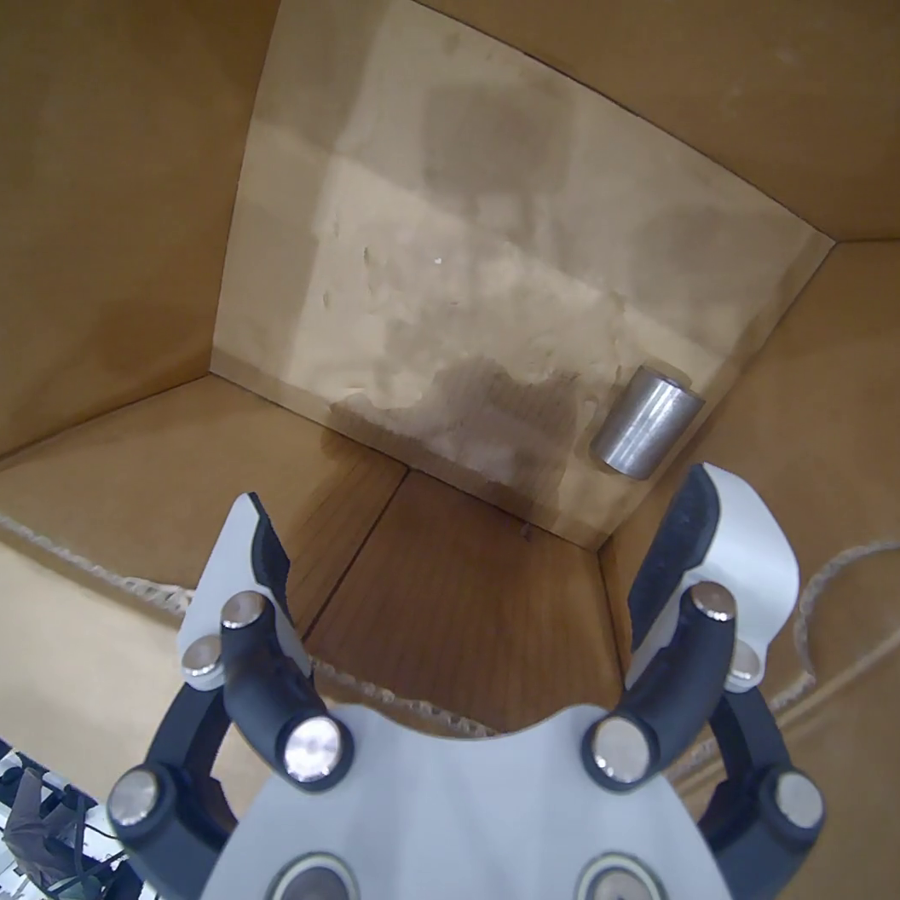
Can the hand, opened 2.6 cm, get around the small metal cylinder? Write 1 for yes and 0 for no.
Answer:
0
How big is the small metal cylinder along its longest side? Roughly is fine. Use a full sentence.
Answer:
Along its longest axis, the small metal cylinder measures 6 cm.
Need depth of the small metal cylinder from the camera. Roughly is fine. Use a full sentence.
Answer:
The picture puts the small metal cylinder at a depth of 22 cm.
